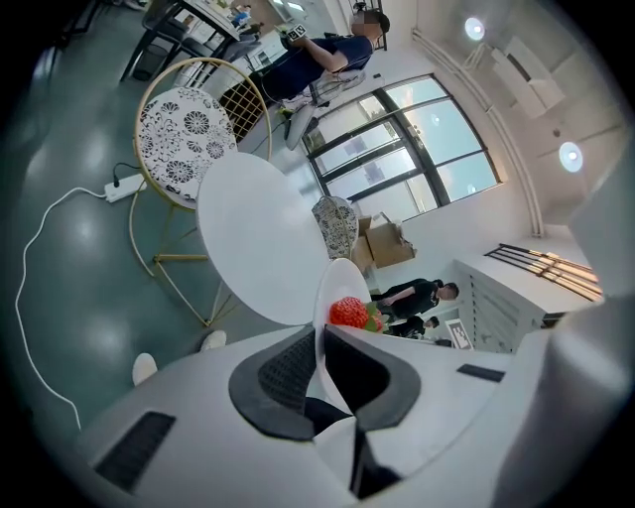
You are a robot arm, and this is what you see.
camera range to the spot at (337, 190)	12 feet.
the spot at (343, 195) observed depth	12 feet.
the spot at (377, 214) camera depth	9 feet.
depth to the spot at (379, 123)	10 feet.
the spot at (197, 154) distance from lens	1 foot.
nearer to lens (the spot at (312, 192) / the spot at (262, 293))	The spot at (262, 293).
